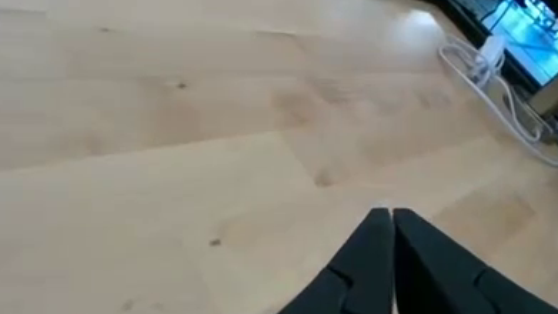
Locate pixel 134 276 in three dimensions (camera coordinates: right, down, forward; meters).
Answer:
(-0.053, 0.045, 0.184)

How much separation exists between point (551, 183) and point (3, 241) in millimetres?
514

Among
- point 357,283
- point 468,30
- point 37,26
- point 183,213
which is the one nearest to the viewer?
point 357,283

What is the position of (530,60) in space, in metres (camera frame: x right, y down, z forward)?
(0.440, -0.169, 0.751)

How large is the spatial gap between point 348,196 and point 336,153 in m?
0.035

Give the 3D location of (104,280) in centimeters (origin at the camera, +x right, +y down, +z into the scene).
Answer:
(-6.2, 4.4, 17.8)

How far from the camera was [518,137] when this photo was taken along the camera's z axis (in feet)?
1.704

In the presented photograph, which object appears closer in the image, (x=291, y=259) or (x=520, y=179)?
(x=291, y=259)

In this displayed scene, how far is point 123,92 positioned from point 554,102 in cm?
55.1

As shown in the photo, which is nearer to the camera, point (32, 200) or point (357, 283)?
point (357, 283)

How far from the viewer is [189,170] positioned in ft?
0.763

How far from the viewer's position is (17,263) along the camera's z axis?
16.7 cm

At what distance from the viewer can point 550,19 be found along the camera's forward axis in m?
1.028

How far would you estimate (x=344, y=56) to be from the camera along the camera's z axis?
411mm

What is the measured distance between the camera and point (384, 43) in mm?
486

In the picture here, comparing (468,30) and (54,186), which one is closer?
(54,186)

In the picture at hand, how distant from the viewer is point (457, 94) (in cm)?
50.3

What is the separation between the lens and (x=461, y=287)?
0.214 feet

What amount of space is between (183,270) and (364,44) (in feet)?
1.072

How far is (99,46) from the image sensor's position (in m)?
0.256

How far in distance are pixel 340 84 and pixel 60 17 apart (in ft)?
0.656

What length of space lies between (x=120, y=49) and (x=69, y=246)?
124mm

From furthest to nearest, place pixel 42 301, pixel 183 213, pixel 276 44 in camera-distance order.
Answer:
pixel 276 44, pixel 183 213, pixel 42 301
